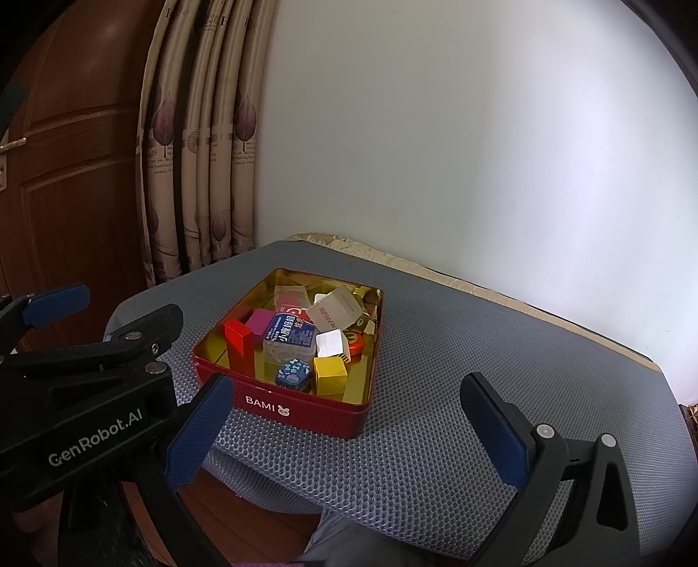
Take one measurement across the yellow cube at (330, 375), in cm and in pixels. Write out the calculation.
Actual size ~ 3.3 cm
Edge pixels: (315, 377), (347, 374)
Size in pixels = sqrt((347 - 315)**2 + (377 - 374)**2) = 32 px
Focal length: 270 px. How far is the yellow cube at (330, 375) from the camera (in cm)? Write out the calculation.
Distance from the camera = focal length * actual size / size in pixels = 270 * 3.3 / 32 = 27.8 cm
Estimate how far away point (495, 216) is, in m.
0.570
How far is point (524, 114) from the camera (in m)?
0.433
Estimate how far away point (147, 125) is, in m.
0.514
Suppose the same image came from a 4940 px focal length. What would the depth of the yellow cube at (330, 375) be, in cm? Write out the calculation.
Distance from the camera = focal length * actual size / size in pixels = 4940 * 3.3 / 32 = 509.4 cm
